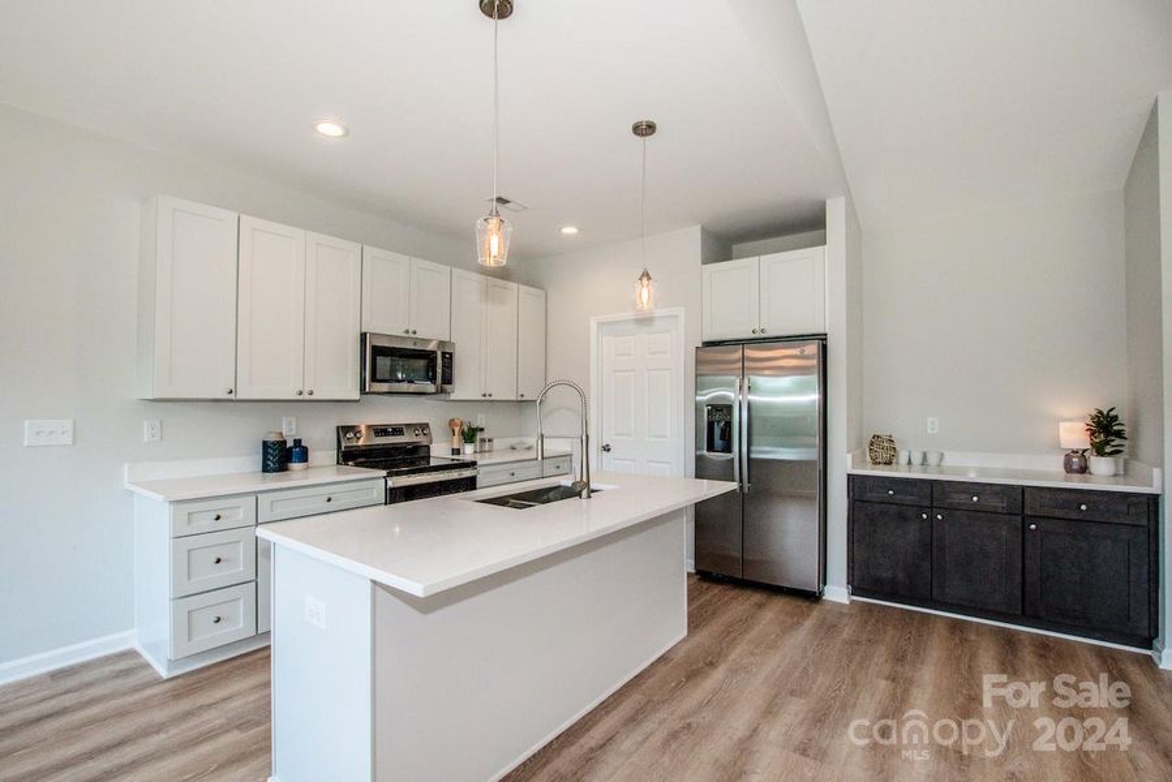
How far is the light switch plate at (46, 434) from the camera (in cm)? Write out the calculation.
Edge pixels: (23, 432), (74, 432)
Actual size ≈ 24.4 cm
Apparent size = 74 − 23 = 51 px
Focal length ≈ 580 px
Depth = focal length × actual size / apparent size = 580 × 24.4 / 51 = 277.5 cm
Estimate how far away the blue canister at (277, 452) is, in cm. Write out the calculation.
Edge pixels: (275, 431), (275, 472)
Actual size ≈ 24.2 cm
Apparent size = 472 − 431 = 41 px
Depth = focal length × actual size / apparent size = 580 × 24.2 / 41 = 342.3 cm
